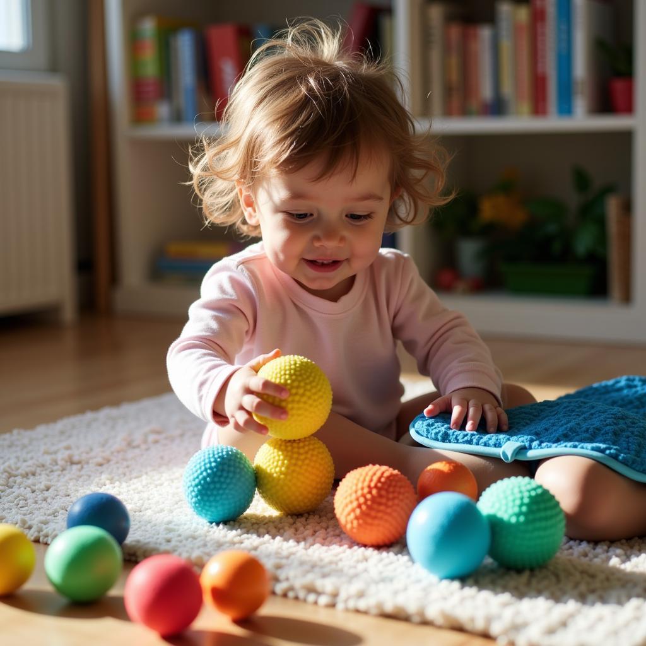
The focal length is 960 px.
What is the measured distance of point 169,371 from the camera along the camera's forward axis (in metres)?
1.13

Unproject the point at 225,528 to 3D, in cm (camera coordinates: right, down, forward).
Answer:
(-10, 21, 98)

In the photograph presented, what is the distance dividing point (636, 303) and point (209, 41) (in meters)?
1.39

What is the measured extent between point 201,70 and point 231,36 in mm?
142

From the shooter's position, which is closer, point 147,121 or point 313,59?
point 313,59

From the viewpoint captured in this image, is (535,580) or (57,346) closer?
(535,580)

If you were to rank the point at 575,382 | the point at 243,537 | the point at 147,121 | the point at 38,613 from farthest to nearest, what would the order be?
the point at 147,121
the point at 575,382
the point at 243,537
the point at 38,613

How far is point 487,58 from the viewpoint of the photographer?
2.39 meters

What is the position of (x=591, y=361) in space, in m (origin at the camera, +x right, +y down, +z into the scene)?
(0.55, 0.08, 1.97)

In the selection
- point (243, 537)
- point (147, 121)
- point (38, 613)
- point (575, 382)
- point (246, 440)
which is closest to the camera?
point (38, 613)

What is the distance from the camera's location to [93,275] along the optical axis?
9.59 ft

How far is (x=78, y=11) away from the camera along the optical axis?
9.32ft

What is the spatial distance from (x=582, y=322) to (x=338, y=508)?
4.72ft

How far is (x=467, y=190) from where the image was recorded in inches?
104

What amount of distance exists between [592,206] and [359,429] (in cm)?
142

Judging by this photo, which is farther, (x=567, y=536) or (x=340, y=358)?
(x=340, y=358)

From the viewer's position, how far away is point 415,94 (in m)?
2.39

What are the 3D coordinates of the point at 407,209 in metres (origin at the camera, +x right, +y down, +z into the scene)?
(0.11, -0.15, 1.27)

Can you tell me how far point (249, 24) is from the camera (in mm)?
3020

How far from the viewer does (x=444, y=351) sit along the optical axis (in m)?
1.23

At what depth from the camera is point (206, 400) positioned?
1.04 m

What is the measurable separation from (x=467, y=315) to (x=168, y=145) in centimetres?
110

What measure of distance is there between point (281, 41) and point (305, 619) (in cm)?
82
